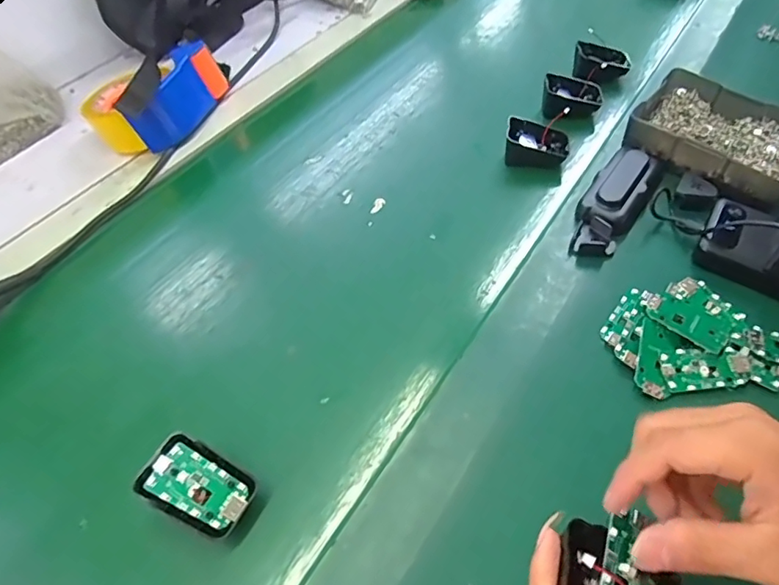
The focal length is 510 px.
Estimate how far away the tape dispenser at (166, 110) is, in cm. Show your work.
Edges: (99, 137), (223, 71)
Physical span ≈ 16.7 cm
Apparent span = √((223 - 99)² + (137 - 71)²) = 140 px
Depth = focal length × physical span / apparent span = 510 × 16.7 / 140 = 60.8 cm
